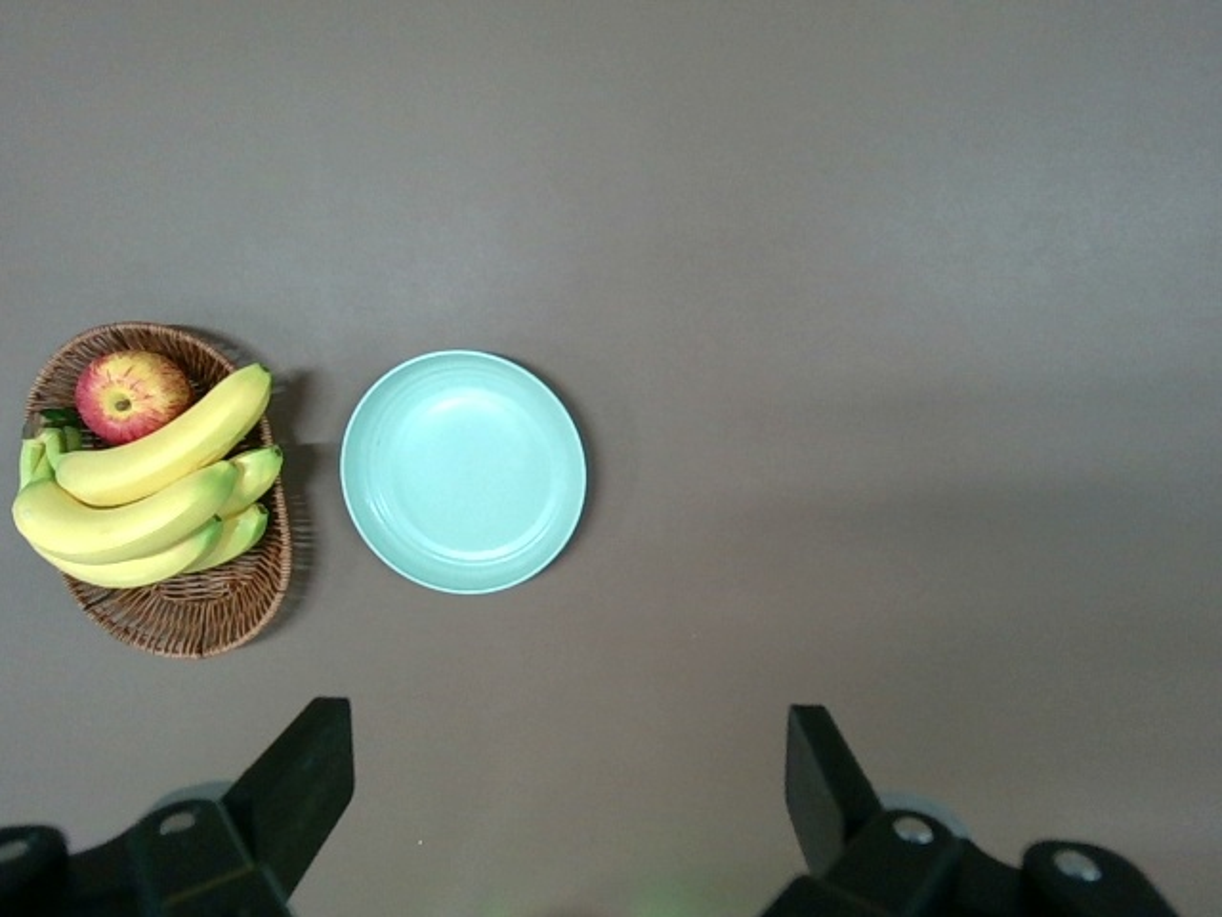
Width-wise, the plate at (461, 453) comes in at 19.8 centimetres.
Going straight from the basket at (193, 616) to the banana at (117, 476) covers 15.9 centimetres.
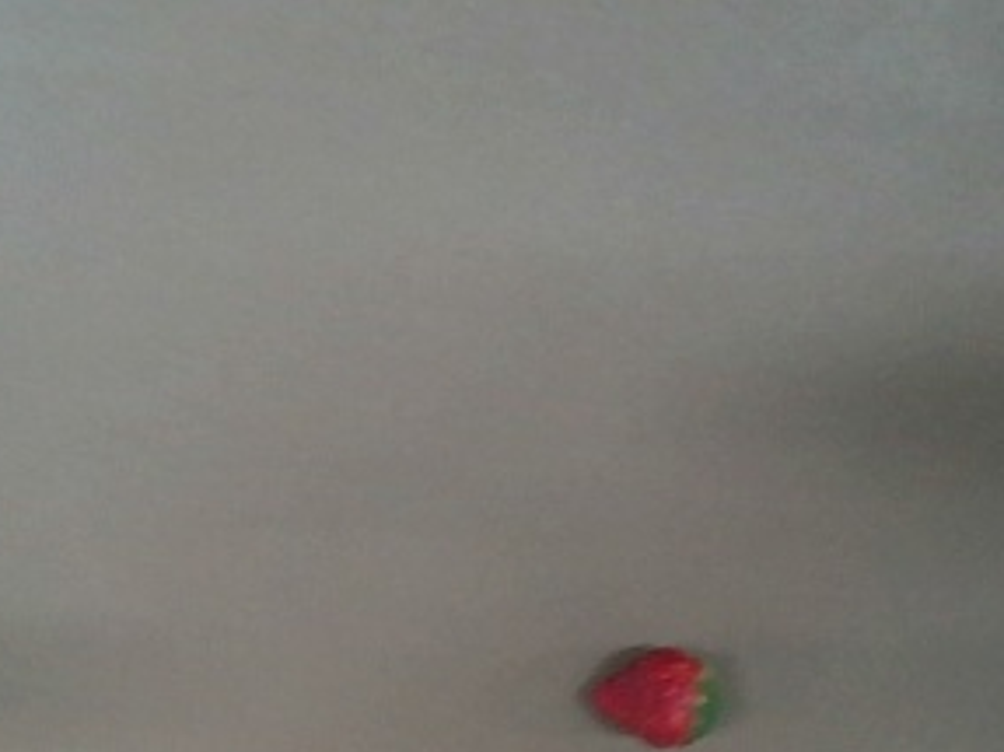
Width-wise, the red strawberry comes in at 3.5 centimetres.
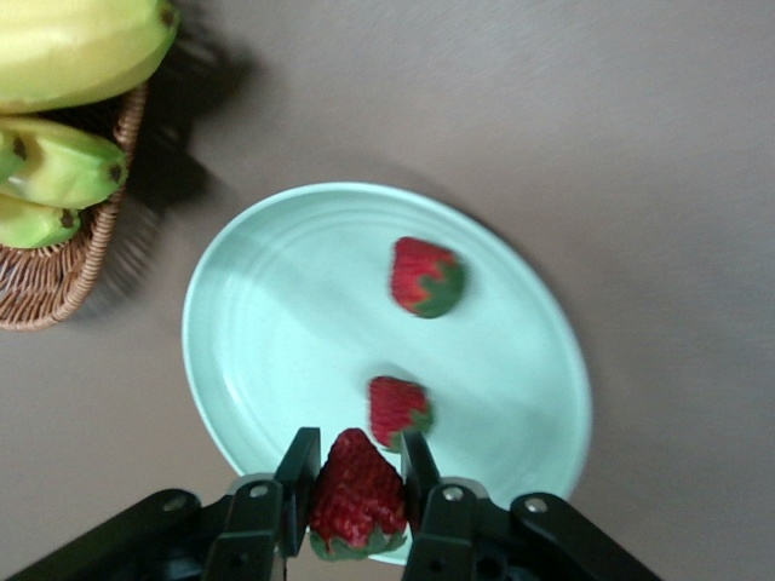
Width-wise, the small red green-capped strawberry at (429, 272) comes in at 3.0 centimetres.
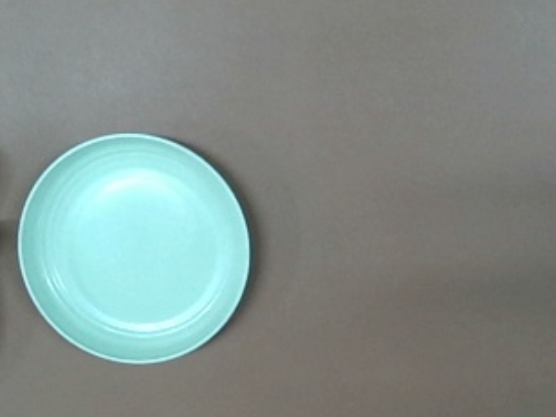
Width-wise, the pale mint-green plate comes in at 19.8 centimetres.
